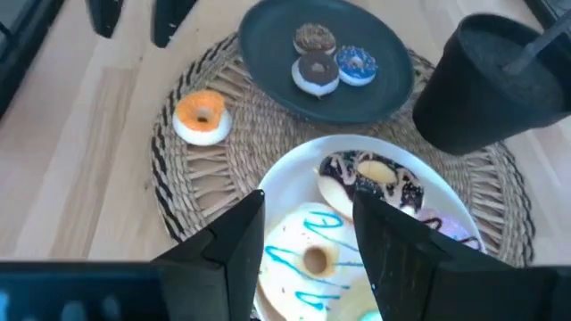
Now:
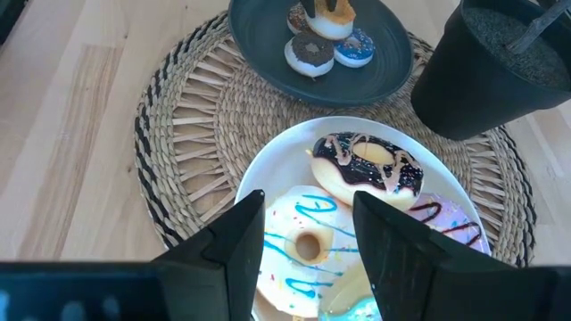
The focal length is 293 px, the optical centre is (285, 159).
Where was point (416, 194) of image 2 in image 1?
[417, 211]
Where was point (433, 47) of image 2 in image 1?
[433, 64]
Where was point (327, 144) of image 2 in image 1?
[333, 163]
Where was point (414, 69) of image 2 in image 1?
[415, 86]
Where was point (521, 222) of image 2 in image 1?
[520, 235]
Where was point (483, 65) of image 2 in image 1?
[480, 87]
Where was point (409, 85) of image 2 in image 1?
[411, 101]
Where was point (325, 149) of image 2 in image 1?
[331, 168]
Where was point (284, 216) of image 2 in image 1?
[293, 232]
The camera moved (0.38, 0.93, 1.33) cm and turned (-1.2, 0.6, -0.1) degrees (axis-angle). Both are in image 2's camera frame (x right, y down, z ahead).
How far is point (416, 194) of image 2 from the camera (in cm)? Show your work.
Match in image 1: (417, 211)
Lens distortion: small
Without the rotation = (417, 211) rotated by (1.2, -0.6, 0.1) degrees = (413, 205)
Shift in y = 205 - 194 = 11 px
Pixels from centre = 205 - 159 = 46 px
Depth = (focal length * move down - pixels from centre * move ahead) / shift = (293 * 0.93 - 46 * 1.33) / 11 = (272.49 - 61.18) / 11 = 211.31 / 11 = 19.2 cm
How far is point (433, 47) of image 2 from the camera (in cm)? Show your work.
Match in image 1: (433, 64)
Lens distortion: small
Without the rotation = (433, 64) rotated by (1.2, -0.6, 0.1) degrees = (430, 58)
Shift in y = 58 - 47 = 11 px
Pixels from centre = 58 - 159 = -101 px
Depth = (focal length * move down - pixels from centre * move ahead) / shift = (293 * 0.93 - (-101) * 1.33) / 11 = (272.49 - (-134.33)) / 11 = 406.82 / 11 = 37.0 cm
